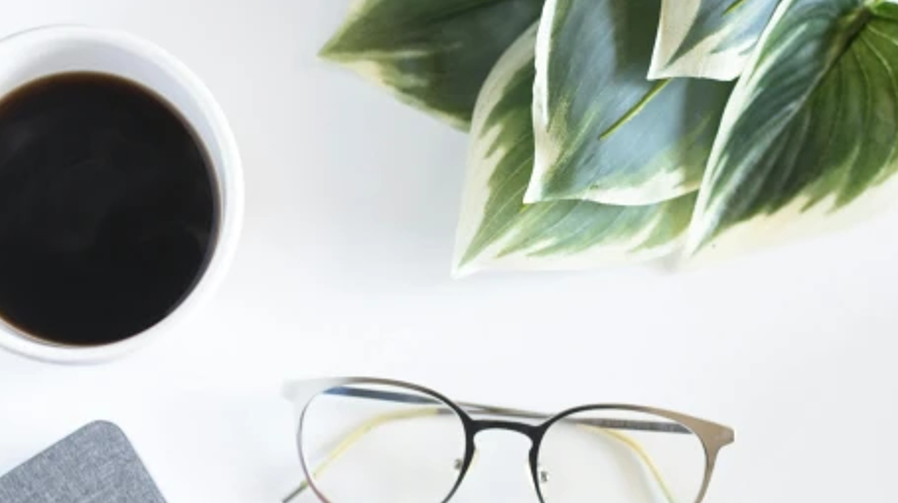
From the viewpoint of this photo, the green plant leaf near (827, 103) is 48.5 centimeters away.
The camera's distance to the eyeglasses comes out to 53.6 centimeters.
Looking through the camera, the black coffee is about 49.0 centimeters away.
